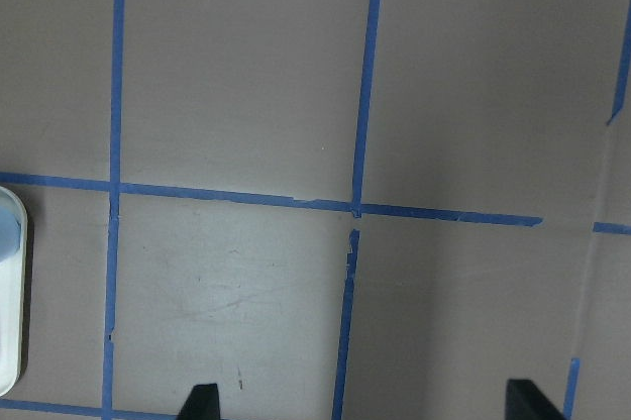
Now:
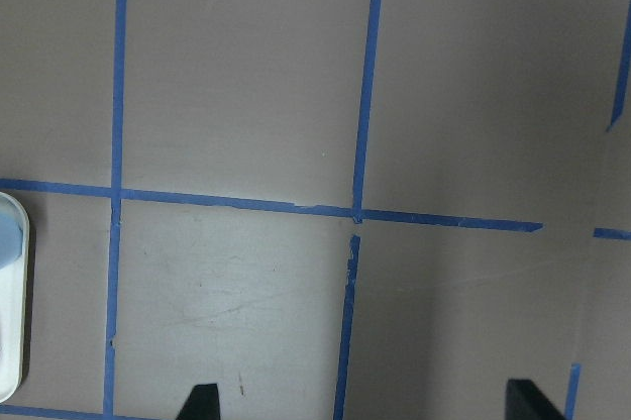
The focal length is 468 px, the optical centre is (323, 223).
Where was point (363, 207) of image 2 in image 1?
[363, 201]
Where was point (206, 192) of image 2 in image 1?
[205, 186]
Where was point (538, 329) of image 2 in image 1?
[537, 324]
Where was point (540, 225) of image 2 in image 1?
[540, 219]
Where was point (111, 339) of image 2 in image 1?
[110, 333]
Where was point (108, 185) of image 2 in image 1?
[107, 179]
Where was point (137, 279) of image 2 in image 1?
[136, 273]
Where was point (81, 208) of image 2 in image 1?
[79, 202]
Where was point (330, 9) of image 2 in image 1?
[329, 2]
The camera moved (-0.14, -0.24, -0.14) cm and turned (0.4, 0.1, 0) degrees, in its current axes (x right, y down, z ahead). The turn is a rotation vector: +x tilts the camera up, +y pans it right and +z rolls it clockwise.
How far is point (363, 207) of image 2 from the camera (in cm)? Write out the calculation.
Same point in image 1: (363, 201)
Lens distortion: small
Corrected for the turn = (363, 201) rotated by (-0.4, -0.1, 0) degrees = (362, 204)
Disparity in y = 204 − 207 = -3 px, too small to triangulate
Depth ≈ 46.4 cm
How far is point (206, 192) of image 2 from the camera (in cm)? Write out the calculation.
Same point in image 1: (205, 186)
Lens distortion: small
Corrected for the turn = (205, 186) rotated by (-0.4, -0.1, 0) degrees = (204, 189)
Disparity in y = 189 − 192 = -3 px, too small to triangulate
Depth ≈ 46.4 cm
